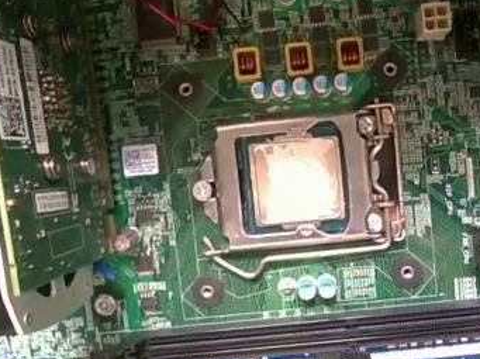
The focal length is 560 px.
the silver square processor at (297, 171) measured width (millimetres) ... 33
